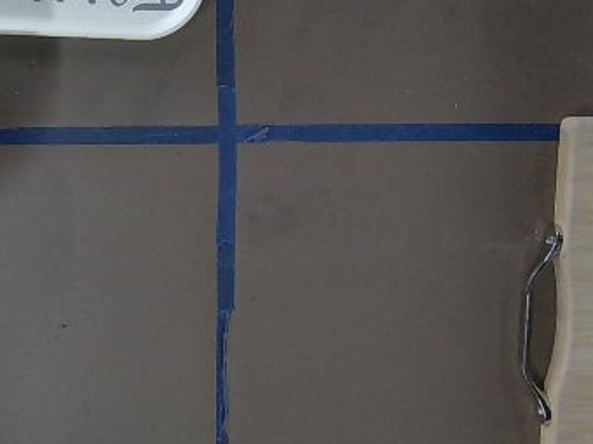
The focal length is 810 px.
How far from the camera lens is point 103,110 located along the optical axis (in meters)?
0.435

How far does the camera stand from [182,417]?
1.557ft

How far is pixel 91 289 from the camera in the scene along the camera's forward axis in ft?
1.487

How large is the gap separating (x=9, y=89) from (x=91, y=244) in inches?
3.80

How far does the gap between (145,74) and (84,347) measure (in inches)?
6.31

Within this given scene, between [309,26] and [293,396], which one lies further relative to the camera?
[293,396]

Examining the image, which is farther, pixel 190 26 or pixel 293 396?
pixel 293 396

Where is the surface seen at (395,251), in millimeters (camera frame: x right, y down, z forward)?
(56, 17, 470)

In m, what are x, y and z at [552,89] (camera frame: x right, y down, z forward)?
(0.143, -0.075, 0.462)

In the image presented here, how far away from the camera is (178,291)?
0.460m

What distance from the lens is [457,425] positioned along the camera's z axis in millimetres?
495

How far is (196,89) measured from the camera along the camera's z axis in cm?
43.9

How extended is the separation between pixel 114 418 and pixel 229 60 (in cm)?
21.8

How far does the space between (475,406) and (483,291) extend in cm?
7.1

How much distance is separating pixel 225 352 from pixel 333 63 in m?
0.177

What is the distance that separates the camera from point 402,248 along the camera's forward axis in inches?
18.49

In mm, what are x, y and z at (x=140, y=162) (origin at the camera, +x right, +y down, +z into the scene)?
(-87, -33, 443)

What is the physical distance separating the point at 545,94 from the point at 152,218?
0.759 feet

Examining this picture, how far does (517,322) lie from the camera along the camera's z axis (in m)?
0.486

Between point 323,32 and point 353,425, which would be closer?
point 323,32

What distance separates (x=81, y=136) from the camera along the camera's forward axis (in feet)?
1.431
